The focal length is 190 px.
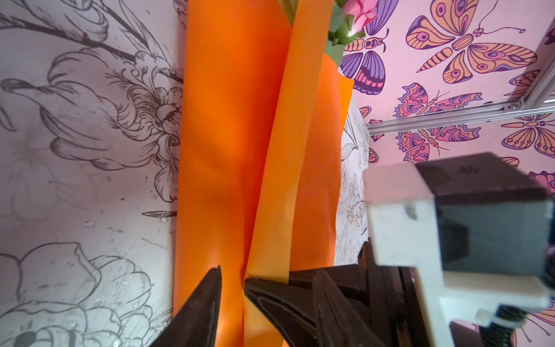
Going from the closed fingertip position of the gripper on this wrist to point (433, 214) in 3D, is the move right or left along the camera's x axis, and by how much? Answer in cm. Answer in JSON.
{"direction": "right", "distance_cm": 5.3}

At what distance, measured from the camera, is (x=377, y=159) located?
2.511 feet

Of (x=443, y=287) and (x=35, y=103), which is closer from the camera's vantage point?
(x=443, y=287)

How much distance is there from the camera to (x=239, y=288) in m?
0.149

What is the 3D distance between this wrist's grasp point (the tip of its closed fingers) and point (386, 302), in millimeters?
71

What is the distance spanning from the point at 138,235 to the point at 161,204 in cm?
2.2

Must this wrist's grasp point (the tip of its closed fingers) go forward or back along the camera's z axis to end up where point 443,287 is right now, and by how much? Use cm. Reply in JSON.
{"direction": "back", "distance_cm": 2.6}

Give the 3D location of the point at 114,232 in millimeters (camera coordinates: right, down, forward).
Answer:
(-88, 34, 113)

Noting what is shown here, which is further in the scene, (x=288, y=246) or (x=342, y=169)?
(x=342, y=169)

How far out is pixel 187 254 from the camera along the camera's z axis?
0.442ft

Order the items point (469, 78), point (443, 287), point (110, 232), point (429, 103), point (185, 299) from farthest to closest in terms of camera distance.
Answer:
point (429, 103), point (469, 78), point (185, 299), point (110, 232), point (443, 287)

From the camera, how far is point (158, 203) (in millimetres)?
133

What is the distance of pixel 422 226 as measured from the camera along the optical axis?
0.209ft

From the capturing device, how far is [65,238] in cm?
9.7

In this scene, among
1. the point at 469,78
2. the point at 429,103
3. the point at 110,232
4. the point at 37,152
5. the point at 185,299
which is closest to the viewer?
the point at 37,152

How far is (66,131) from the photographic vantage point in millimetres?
99

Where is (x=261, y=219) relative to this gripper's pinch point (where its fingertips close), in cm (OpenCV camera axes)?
(-0.3, -1.8, 4.4)

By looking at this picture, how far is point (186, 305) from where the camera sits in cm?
7.0

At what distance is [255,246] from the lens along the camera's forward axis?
0.140m

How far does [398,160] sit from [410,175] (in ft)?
2.570

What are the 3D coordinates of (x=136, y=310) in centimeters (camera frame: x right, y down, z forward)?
(-8.0, 8.2, 12.0)

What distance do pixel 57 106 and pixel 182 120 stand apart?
2.40 inches

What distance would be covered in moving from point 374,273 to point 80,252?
6.55 inches

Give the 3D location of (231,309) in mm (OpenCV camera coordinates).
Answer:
(-26, 98, 146)

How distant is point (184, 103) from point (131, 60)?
3.8 cm

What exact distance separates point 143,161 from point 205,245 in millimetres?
67

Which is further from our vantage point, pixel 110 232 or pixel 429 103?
pixel 429 103
